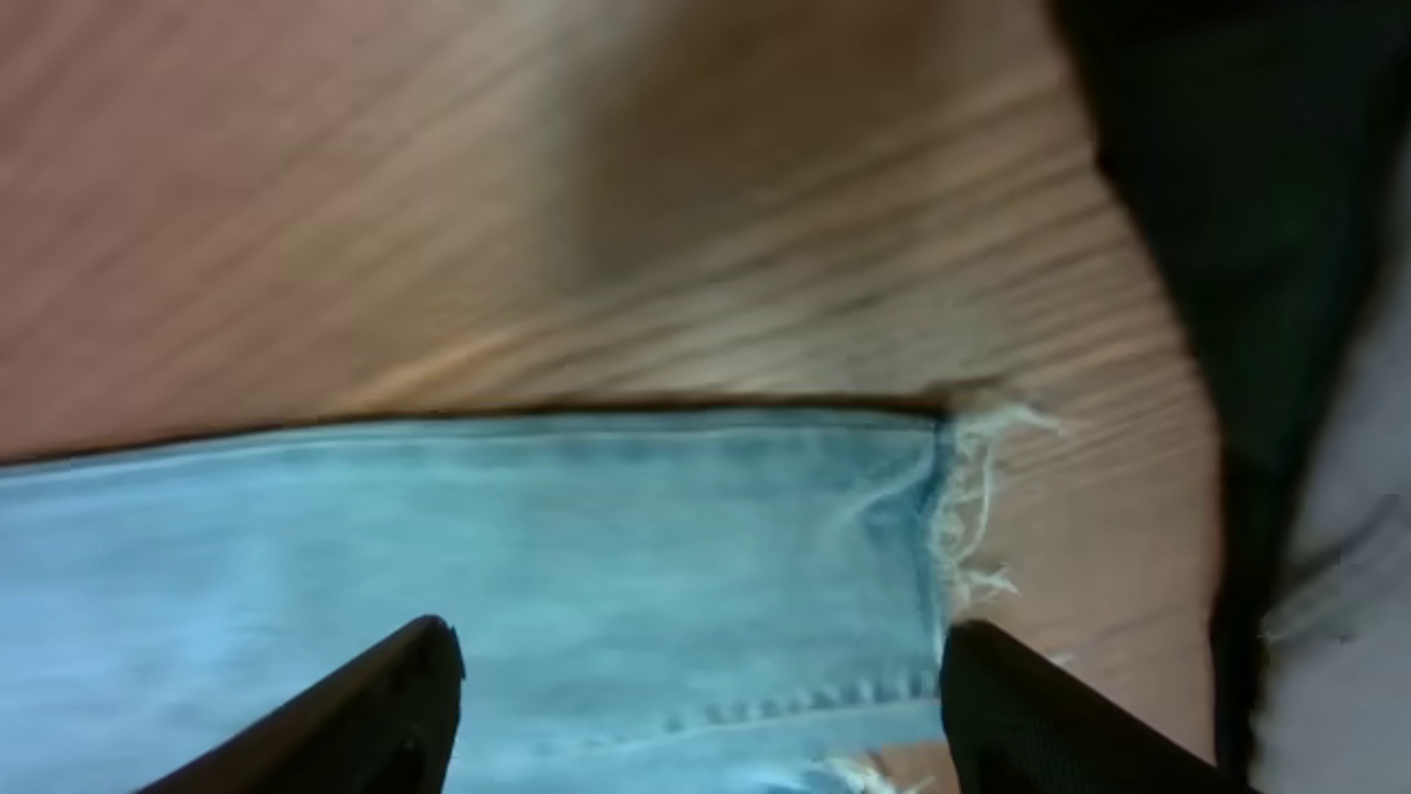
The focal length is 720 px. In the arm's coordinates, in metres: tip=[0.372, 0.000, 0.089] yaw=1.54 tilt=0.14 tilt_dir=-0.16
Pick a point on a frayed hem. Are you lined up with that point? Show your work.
Frayed hem: at (957, 508)
Going straight down, the gripper lands at: (708, 335)
Gap right in the picture ~ 0.071 m
Gap up in the picture ~ -0.052 m
Picture right, in the arm's axes = (cos(yaw), sin(yaw)) = (cos(1.54), sin(1.54)) = (0.031, 1.000)
Picture up, in the arm's axes = (-sin(yaw), cos(yaw)) = (-1.000, 0.031)
Move = gap right * picture right + gap up * picture up = 0.071 * (0.031, 1.000) + (-0.052) * (-1.000, 0.031) = (0.054, 0.069) m
New position = tip + move = (0.372, 0.000) + (0.054, 0.069) = (0.426, 0.069) m
Length of the move = sqrt(0.054**2 + 0.069**2) = 0.088 m
Lined up (within 0.02 m)? 0.088 >= 0.02, so no
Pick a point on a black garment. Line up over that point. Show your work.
Black garment: at (1257, 221)
Going straight down, the gripper lands at: (708, 335)
Gap right in the picture ~ 0.098 m
Gap up in the picture ~ 0.039 m
Picture right, in the arm's axes = (cos(yaw), sin(yaw)) = (cos(1.54), sin(1.54)) = (0.031, 1.000)
Picture up, in the arm's axes = (-sin(yaw), cos(yaw)) = (-1.000, 0.031)
Move = gap right * picture right + gap up * picture up = 0.098 * (0.031, 1.000) + 0.039 * (-1.000, 0.031) = (-0.036, 0.099) m
New position = tip + move = (0.372, 0.000) + (-0.036, 0.099) = (0.336, 0.099) m
Length of the move = sqrt((-0.036)**2 + 0.099**2) = 0.105 m
Lined up before the move (within 0.02 m)? 0.105 >= 0.02, so no
